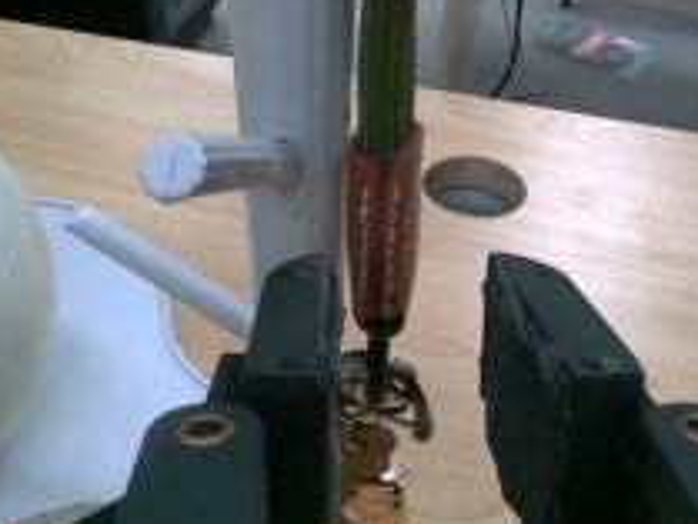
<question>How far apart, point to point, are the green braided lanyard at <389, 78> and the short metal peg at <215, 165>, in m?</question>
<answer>0.039 m</answer>
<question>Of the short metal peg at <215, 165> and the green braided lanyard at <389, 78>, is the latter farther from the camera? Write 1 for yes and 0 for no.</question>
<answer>1</answer>
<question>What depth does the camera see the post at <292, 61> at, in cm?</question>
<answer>11.2 cm</answer>
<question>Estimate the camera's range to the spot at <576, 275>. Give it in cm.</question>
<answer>30.6 cm</answer>
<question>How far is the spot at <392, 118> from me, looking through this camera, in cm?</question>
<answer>11.0 cm</answer>
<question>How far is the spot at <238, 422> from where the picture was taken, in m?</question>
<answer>0.071 m</answer>
